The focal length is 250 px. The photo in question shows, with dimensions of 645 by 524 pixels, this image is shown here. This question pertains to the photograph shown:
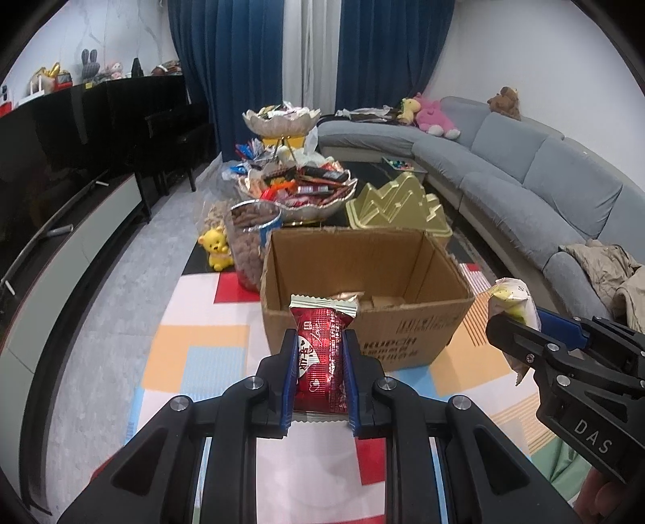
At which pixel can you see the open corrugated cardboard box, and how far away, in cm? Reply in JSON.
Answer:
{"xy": [362, 282], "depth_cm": 39.8}

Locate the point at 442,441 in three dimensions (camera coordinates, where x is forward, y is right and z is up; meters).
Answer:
(0.061, 0.041, -0.055)

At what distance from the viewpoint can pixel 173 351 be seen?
0.344 m

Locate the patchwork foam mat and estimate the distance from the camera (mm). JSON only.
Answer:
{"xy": [201, 351], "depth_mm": 350}

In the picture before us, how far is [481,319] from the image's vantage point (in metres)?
0.403

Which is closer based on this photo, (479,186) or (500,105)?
(479,186)

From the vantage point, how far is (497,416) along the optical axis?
260 millimetres

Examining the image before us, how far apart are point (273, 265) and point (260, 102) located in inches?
96.32

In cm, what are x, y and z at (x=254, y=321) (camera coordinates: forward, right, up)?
(39.9, -10.9, -7.9)

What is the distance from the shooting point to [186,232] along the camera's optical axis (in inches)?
52.72

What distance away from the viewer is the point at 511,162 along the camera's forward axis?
125.0cm

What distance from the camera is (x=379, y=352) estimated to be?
0.281 metres

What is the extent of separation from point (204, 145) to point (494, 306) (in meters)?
2.556

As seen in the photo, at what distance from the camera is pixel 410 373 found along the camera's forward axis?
1.086ft

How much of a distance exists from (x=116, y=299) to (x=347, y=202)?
1179 millimetres

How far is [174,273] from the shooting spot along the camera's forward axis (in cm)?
107.2

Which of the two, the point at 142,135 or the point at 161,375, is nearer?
the point at 161,375

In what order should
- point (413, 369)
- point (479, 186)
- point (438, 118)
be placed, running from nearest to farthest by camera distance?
point (413, 369)
point (479, 186)
point (438, 118)

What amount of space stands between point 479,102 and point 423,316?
8.466ft

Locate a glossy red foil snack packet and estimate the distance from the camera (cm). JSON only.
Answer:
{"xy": [321, 359], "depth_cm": 10.5}
